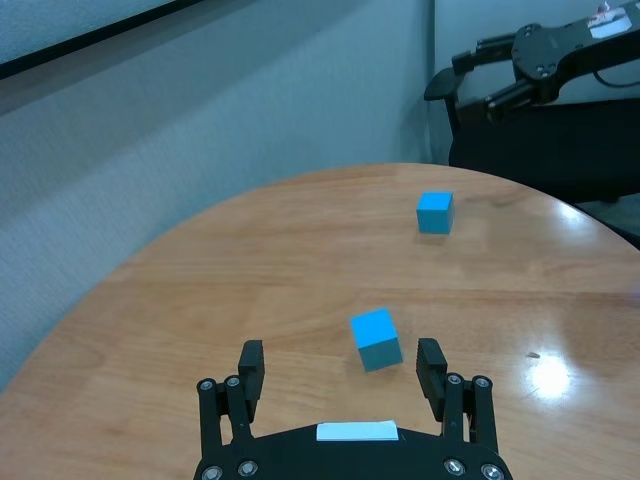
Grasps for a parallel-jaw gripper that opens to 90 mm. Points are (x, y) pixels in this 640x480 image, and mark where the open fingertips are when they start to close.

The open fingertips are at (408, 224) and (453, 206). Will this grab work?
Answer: Yes

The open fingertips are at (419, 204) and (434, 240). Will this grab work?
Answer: Yes

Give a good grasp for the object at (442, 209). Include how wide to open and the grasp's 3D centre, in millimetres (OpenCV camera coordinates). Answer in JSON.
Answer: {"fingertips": [[411, 218], [463, 220]], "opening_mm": 52, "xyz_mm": [124, -25, 400]}

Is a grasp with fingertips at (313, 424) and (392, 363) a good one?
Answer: No

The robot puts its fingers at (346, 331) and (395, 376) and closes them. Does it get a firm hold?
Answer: Yes

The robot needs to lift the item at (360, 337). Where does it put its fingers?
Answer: [[345, 355], [410, 336]]

